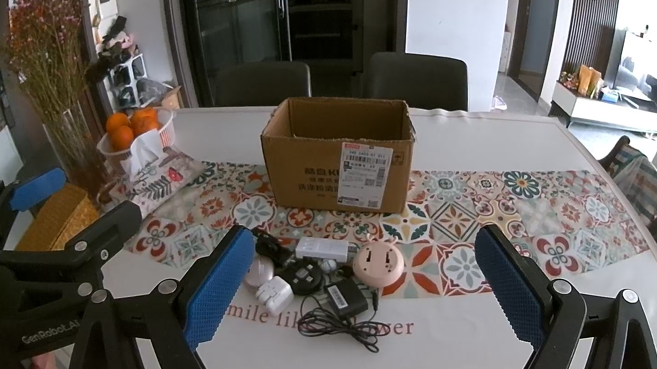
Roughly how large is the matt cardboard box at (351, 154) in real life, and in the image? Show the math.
Actual size ~ 23.3 cm
Endpoints: (263, 150), (411, 157)
Apparent size = sqrt((411 - 263)**2 + (157 - 150)**2) = 148 px
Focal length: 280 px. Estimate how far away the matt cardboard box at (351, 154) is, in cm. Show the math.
Distance = focal length * actual size / apparent size = 280 * 23.3 / 148 = 44.1 cm
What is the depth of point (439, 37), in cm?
150.1
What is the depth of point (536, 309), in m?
0.061
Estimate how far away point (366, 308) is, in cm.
32.5
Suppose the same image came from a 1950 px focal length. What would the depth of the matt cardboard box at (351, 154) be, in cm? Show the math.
Distance = focal length * actual size / apparent size = 1950 * 23.3 / 148 = 307.0 cm
